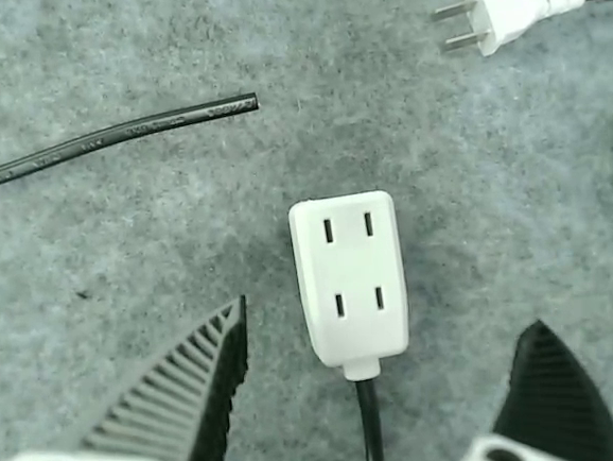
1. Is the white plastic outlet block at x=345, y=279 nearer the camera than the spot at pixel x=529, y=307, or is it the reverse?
The white plastic outlet block at x=345, y=279.
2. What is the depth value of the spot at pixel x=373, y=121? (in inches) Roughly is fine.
7 in.
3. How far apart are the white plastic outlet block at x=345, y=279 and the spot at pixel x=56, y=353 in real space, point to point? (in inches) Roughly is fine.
4 in.
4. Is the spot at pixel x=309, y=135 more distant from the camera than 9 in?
No.
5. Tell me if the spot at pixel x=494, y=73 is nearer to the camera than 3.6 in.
No.
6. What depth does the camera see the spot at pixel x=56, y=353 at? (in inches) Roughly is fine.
6 in.
